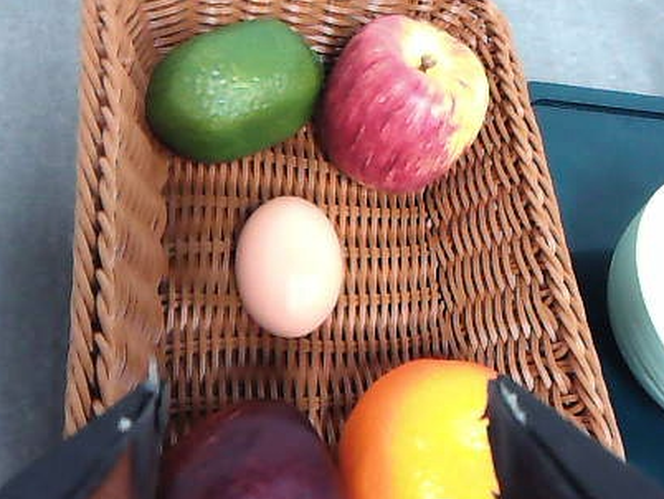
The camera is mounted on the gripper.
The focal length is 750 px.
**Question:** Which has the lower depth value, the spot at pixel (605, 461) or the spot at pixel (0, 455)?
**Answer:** The spot at pixel (605, 461)

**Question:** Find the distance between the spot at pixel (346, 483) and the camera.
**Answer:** Approx. 10.7in

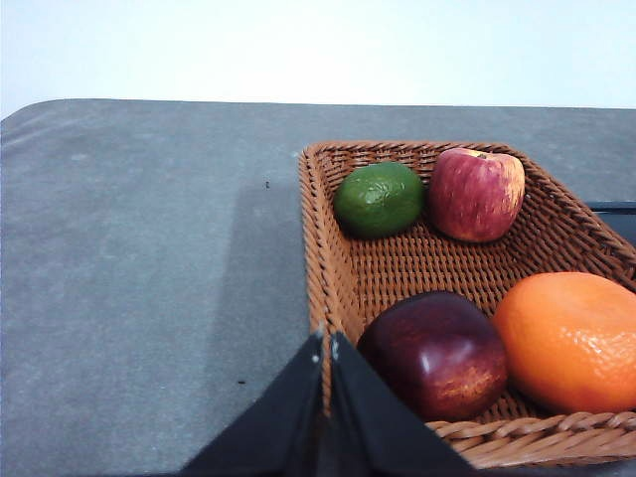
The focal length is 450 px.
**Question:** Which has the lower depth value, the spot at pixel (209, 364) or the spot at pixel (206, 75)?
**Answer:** The spot at pixel (209, 364)

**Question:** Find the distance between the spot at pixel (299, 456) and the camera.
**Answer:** Approx. 3.1in

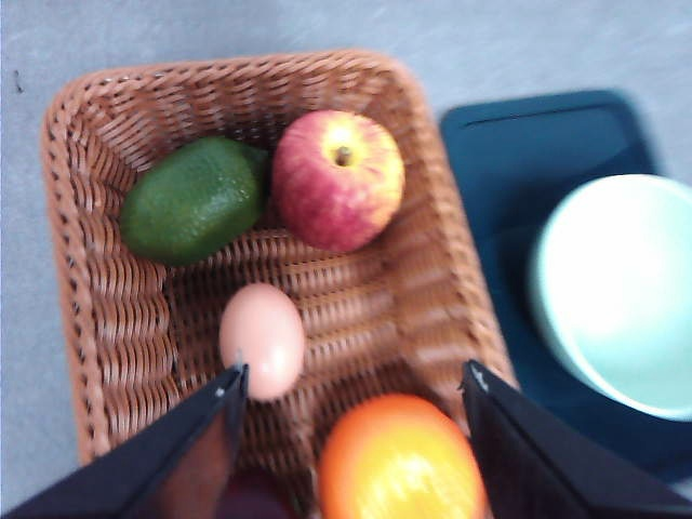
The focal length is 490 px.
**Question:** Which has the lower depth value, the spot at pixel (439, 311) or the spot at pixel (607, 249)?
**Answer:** The spot at pixel (439, 311)

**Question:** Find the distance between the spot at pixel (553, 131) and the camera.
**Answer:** Approx. 14.0in

